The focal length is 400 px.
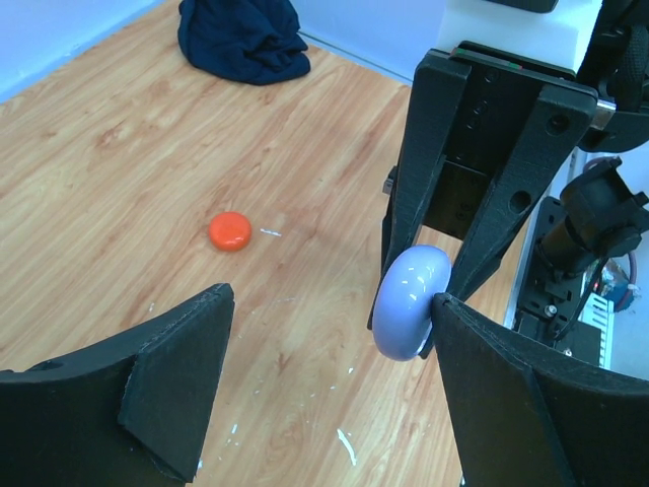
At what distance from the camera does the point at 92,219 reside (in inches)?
17.95

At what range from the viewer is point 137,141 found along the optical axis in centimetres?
52.4

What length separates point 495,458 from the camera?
3.47 inches

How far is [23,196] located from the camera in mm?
458

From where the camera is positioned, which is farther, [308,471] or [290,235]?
[290,235]

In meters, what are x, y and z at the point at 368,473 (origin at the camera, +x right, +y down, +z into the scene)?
(0.035, 0.209, 0.363)

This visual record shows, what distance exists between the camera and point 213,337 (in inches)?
5.03

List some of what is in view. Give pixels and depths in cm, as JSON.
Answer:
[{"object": "orange round case", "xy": [230, 231], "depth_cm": 45.4}]

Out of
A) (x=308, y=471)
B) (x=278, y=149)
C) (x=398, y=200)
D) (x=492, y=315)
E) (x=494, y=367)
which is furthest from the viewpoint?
(x=278, y=149)

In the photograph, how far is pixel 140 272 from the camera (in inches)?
16.97

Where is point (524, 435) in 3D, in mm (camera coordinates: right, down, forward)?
(37, 36, 75)

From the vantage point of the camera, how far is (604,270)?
51.6 cm

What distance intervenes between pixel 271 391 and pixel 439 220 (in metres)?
0.258

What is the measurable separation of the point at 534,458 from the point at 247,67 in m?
0.633

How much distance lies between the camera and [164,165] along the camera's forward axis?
51.1 centimetres

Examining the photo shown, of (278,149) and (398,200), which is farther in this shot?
(278,149)

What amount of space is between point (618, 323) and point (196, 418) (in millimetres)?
545

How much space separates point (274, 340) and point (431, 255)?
29.1 cm
